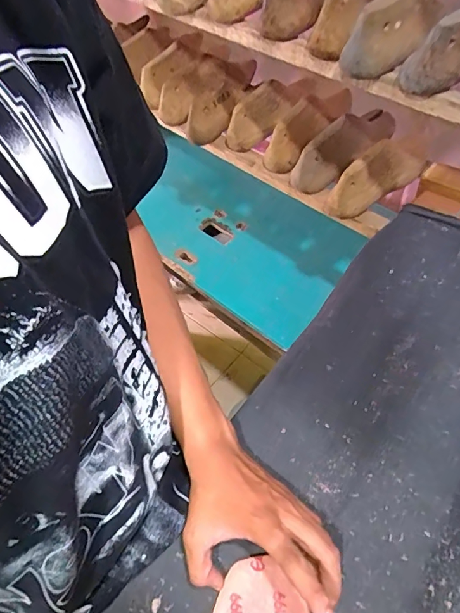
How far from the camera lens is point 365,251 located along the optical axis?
1.974ft

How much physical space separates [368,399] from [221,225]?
656 millimetres

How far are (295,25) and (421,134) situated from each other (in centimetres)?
48.5

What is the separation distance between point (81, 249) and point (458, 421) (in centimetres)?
41.6

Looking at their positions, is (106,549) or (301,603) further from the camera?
(301,603)

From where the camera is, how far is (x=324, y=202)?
0.678 metres

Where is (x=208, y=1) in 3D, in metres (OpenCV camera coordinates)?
(-0.031, -0.424, 0.609)

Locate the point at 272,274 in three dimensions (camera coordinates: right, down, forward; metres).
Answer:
(0.094, -0.070, 0.944)

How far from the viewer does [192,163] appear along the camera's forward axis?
46.08 inches

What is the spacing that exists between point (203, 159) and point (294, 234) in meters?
0.339

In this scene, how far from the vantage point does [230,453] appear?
1.303ft

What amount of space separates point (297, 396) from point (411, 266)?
244 millimetres

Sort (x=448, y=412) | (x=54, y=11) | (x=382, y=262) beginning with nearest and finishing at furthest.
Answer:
(x=54, y=11), (x=448, y=412), (x=382, y=262)

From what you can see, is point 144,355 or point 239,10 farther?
point 239,10

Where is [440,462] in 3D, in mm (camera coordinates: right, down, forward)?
(211, 157, 428)

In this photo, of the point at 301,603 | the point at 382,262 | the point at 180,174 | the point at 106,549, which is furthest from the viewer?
the point at 180,174

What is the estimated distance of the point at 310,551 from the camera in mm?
340

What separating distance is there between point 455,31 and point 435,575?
0.521 metres

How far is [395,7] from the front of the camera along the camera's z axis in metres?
0.465

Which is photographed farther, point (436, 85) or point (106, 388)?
point (436, 85)

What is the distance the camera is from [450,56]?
46.5 centimetres

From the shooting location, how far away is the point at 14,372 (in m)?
0.205

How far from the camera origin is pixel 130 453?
31.2 centimetres
